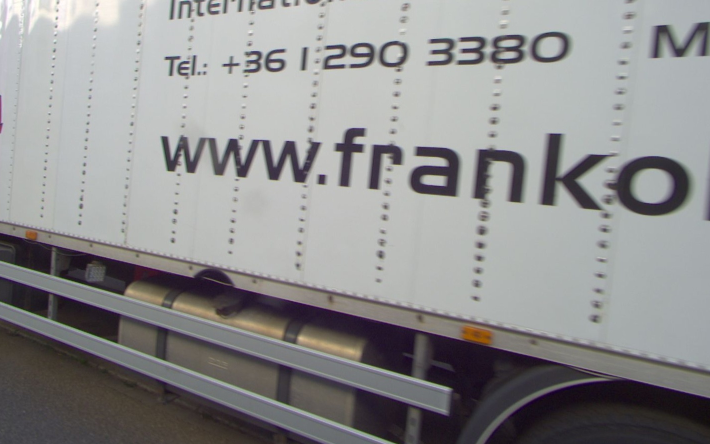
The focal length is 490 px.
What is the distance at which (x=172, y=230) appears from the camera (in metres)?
2.59

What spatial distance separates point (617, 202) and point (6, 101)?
3.71 metres

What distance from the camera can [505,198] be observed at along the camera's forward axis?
1.94m

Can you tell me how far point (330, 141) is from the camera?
221 centimetres

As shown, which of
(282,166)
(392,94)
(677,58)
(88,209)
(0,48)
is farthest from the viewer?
(0,48)

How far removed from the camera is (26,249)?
3351 mm

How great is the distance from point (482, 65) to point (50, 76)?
2.72 meters

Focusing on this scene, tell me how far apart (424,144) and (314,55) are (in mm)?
660

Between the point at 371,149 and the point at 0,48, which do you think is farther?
the point at 0,48

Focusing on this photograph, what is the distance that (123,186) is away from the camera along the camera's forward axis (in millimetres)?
2742

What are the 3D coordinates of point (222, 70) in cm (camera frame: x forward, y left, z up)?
(248, 69, 75)

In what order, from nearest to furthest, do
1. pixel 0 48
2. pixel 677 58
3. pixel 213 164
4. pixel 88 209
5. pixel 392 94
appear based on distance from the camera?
pixel 677 58 → pixel 392 94 → pixel 213 164 → pixel 88 209 → pixel 0 48

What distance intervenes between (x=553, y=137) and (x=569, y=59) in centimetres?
27

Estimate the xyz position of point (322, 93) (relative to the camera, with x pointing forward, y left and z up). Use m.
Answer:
(2.21, 0.15, 0.56)

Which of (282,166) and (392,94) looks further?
(282,166)

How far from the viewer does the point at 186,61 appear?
2.55 meters

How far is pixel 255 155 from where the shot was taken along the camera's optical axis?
237 cm

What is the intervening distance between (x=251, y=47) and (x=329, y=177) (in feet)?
2.49

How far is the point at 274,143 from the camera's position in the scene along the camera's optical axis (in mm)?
2315

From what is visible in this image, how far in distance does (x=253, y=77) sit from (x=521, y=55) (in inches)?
48.2

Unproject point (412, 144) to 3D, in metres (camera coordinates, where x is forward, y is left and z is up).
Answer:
(2.08, -0.24, 0.31)

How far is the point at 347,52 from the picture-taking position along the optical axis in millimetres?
2150
